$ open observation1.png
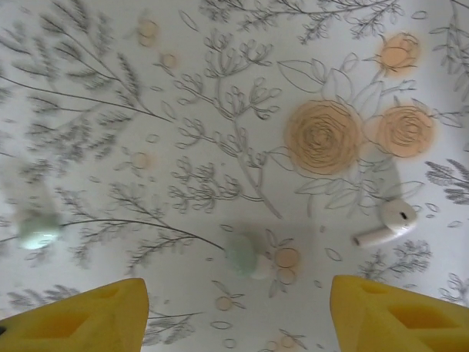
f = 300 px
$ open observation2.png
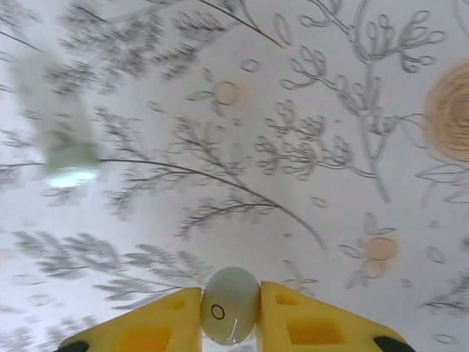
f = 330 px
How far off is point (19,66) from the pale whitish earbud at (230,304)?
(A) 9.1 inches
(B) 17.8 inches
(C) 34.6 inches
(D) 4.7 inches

(D)

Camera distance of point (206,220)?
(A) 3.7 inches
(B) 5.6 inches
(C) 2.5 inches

(B)

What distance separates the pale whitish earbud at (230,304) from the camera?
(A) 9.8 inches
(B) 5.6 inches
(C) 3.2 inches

(C)

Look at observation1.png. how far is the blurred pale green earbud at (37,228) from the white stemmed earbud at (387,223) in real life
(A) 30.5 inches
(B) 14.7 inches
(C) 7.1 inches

(C)

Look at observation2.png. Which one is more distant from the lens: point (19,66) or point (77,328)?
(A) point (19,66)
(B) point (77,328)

(B)

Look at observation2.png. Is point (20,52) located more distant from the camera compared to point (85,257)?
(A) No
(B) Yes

(A)

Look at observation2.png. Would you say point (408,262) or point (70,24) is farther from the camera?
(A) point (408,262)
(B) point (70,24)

(A)

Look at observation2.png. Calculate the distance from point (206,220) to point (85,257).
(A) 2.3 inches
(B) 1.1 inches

(A)

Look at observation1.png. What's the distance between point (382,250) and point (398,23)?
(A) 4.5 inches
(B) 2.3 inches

(A)

